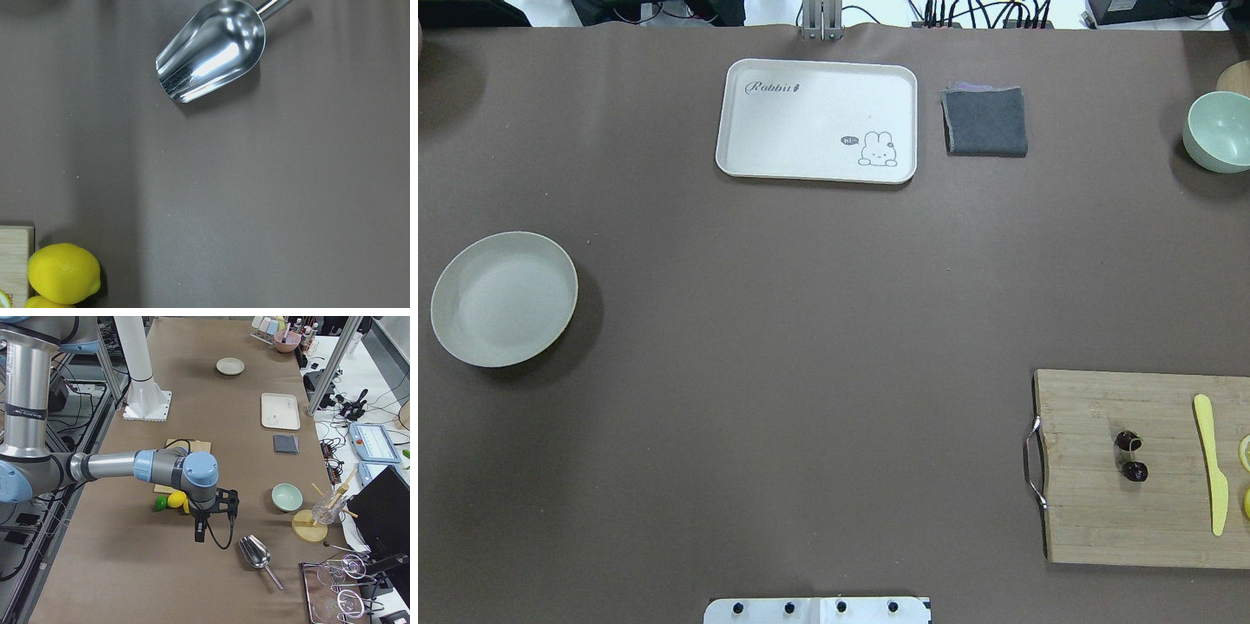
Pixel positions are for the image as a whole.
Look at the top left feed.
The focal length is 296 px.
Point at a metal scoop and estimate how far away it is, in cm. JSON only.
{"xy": [211, 54], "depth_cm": 38.0}
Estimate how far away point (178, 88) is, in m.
0.389
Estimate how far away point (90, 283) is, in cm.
35.5
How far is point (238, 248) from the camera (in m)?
0.406
